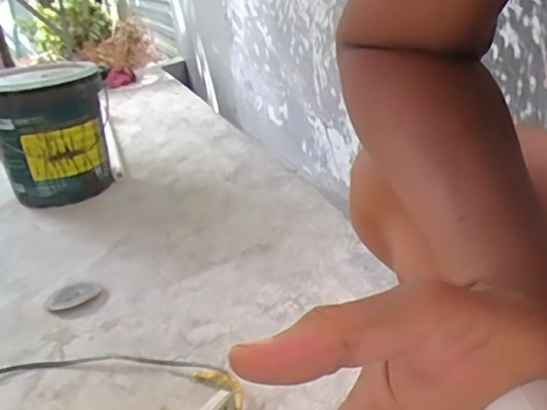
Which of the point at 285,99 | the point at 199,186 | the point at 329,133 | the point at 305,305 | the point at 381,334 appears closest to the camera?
the point at 381,334

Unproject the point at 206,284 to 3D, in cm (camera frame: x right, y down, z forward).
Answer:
(-12.6, 15.0, 104.9)

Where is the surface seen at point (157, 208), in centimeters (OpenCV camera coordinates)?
(-29.2, 1.0, 141.6)

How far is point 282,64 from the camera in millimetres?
1967

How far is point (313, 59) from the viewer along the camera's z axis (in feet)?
5.701

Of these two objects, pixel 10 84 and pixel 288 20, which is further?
pixel 288 20

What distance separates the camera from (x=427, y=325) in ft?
0.586

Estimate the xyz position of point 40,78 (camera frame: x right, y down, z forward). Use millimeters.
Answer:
(-552, -301, 1344)

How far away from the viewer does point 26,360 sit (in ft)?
2.938

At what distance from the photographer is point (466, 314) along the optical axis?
180 millimetres

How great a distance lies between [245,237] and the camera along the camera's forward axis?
1.209 metres

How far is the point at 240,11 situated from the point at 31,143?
1.205 metres

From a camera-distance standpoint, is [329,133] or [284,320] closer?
[284,320]

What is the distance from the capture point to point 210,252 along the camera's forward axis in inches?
46.06

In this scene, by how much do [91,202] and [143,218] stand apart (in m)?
0.213

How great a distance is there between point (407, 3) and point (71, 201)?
132.1 centimetres

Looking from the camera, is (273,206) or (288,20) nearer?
(273,206)

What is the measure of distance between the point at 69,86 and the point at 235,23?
3.795ft

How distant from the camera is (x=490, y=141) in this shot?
30.0cm

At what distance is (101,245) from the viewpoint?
1250mm

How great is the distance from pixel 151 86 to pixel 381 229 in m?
2.508

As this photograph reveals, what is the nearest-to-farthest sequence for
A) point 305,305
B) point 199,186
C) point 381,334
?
point 381,334 < point 305,305 < point 199,186

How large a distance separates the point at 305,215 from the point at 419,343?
1.088m
